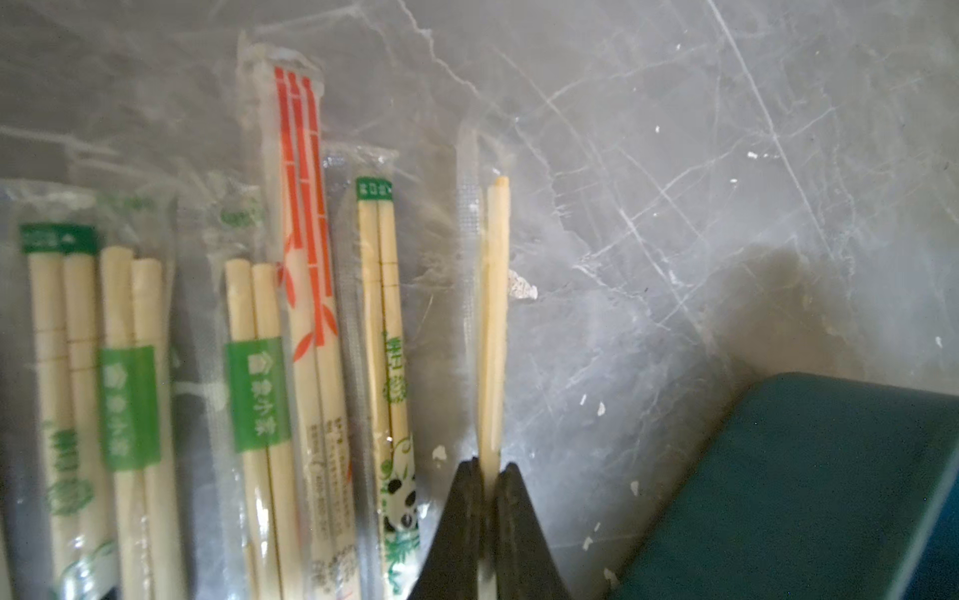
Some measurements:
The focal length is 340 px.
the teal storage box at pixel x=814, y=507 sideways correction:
Right: 10 centimetres.
